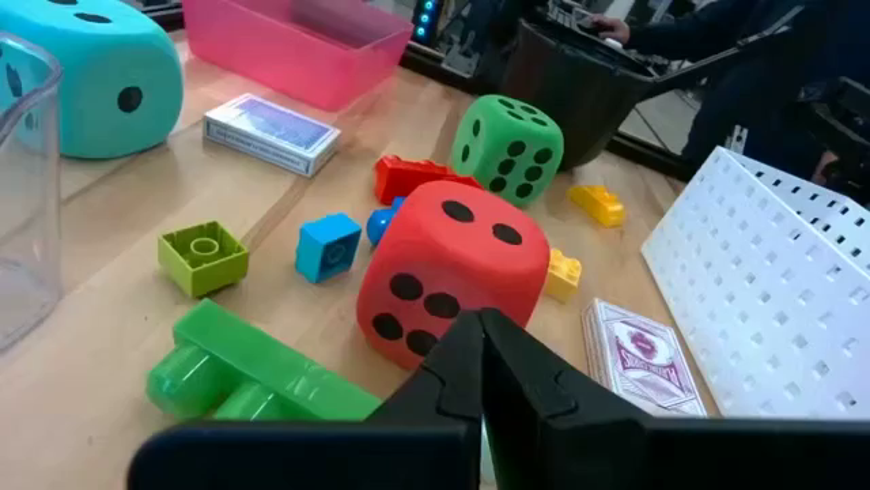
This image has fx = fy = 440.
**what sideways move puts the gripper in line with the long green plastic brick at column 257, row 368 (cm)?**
Left 8 centimetres.

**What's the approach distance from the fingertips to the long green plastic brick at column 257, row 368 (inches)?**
2 inches.

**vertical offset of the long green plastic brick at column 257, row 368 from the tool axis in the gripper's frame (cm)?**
Down 5 centimetres.

